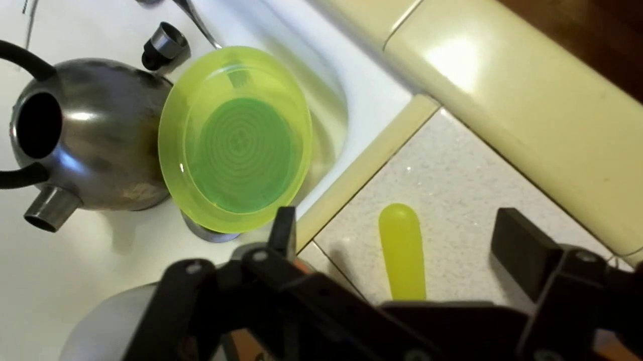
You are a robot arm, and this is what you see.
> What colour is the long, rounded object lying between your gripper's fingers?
Bright yellow
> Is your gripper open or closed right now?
It is open.
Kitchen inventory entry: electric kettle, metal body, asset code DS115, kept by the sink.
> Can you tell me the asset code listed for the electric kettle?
The asset code listed for the electric kettle is DS115.
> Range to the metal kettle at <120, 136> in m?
0.41
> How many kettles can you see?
You can see one kettle.
